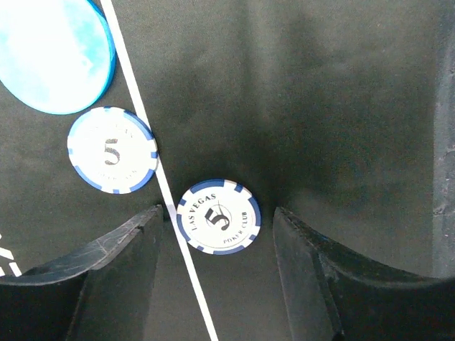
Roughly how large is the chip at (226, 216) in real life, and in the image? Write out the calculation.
True size ≈ 3.9 cm
Endpoints: (177, 216), (260, 216)
Size in pixels = 260 - 177 = 83 px
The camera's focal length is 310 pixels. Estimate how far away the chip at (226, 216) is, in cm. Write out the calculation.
Depth = focal length * true size / size in pixels = 310 * 3.9 / 83 = 14.6 cm
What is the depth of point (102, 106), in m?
0.131
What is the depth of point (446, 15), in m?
0.111
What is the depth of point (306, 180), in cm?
13.9
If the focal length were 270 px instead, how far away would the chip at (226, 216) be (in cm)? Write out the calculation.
Depth = focal length * true size / size in pixels = 270 * 3.9 / 83 = 12.7 cm
